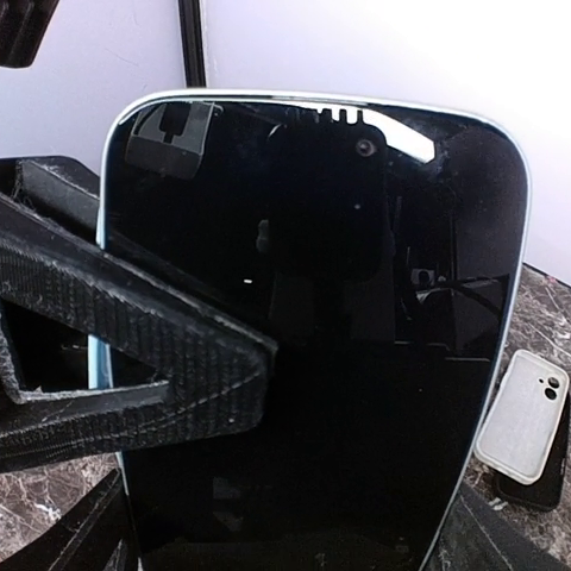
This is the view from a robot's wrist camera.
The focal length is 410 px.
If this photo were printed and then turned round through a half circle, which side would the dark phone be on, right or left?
Left
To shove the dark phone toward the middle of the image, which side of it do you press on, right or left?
Right
